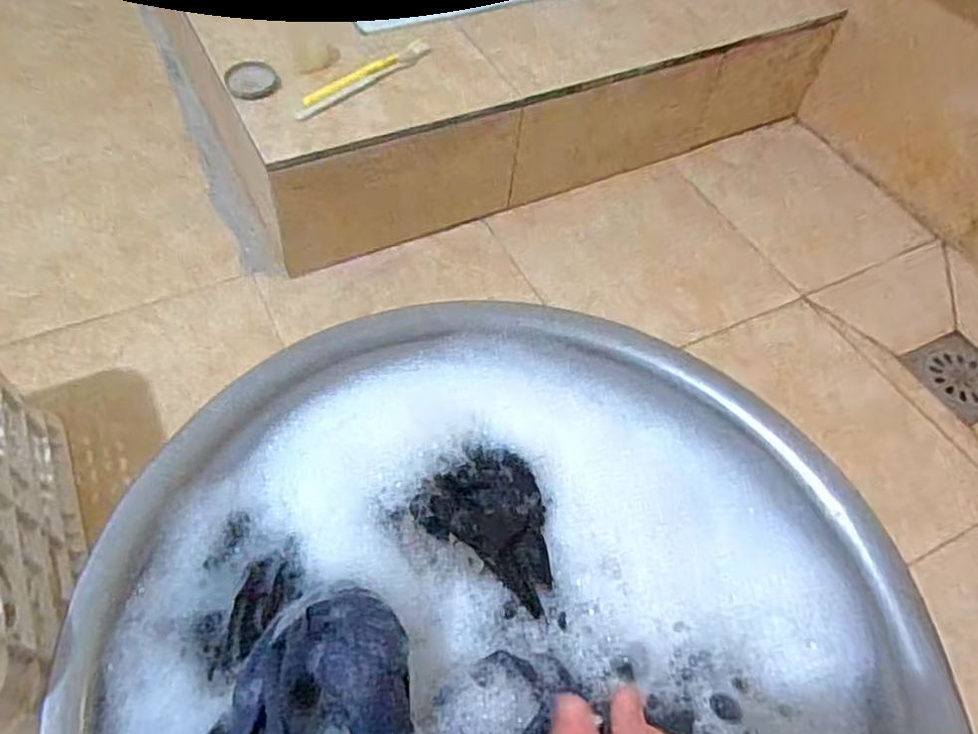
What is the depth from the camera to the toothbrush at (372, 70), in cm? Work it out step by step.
Edges: (301, 104), (427, 44)
Actual size parallel to the image plane ≈ 15.9 cm
Size in the image = √((427 - 301)² + (104 - 44)²) = 140 px
Focal length ≈ 680 px
Depth = focal length × actual size / size in the image = 680 × 15.9 / 140 = 77.2 cm
